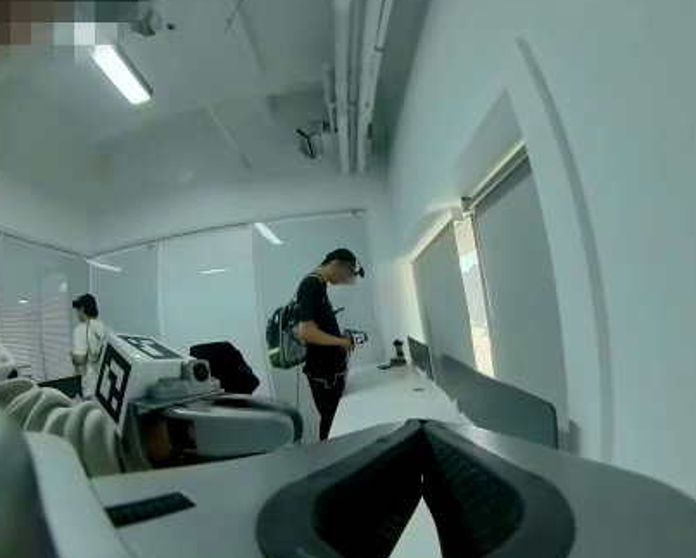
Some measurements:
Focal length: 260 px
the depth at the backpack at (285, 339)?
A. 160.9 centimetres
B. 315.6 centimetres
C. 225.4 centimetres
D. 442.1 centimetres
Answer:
A.
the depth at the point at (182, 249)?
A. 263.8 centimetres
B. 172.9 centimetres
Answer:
A.
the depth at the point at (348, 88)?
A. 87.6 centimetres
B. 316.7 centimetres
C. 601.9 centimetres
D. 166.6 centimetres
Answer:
D.
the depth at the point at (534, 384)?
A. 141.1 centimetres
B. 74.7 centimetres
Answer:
B.
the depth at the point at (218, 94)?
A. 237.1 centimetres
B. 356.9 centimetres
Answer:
A.
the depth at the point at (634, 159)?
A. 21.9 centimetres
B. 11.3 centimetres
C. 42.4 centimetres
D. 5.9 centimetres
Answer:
A.
